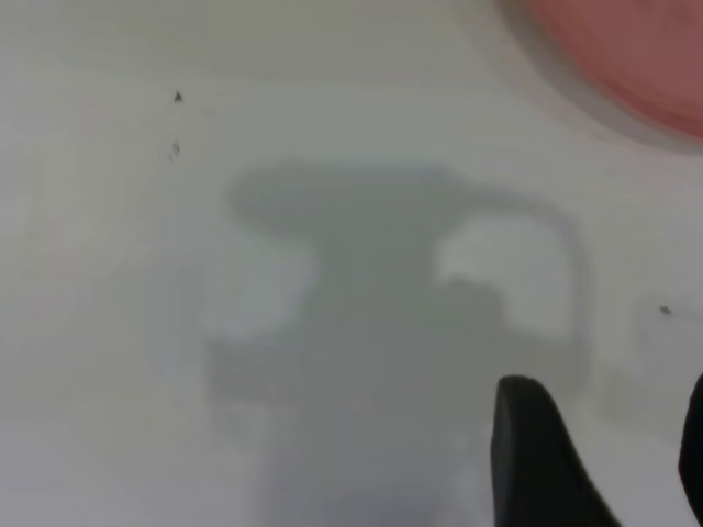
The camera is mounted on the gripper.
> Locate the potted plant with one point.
I can't see the potted plant here.
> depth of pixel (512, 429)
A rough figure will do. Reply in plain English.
Pixel (512, 429) appears at a camera distance of 4in.
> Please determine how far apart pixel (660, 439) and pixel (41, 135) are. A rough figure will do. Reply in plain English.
The segment joining pixel (660, 439) and pixel (41, 135) has a length of 11in.
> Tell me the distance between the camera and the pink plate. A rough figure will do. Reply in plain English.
The z-distance from the camera to the pink plate is 11in.
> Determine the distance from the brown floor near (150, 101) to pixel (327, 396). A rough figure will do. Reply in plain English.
I can't tell, because I don't see any brown floor.
